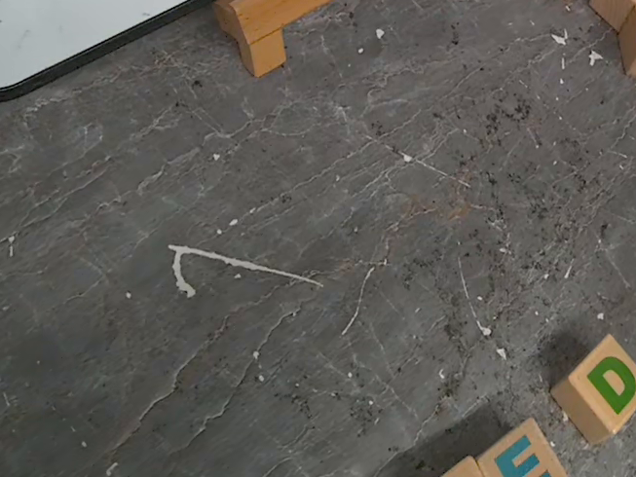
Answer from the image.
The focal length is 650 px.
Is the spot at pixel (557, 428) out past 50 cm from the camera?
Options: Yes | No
No

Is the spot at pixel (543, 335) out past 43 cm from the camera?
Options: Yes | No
No

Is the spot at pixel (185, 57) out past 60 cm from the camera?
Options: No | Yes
No

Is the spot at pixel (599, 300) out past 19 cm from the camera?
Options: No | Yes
Yes

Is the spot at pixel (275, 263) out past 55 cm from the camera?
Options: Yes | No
No

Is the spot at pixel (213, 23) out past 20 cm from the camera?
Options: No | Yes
Yes

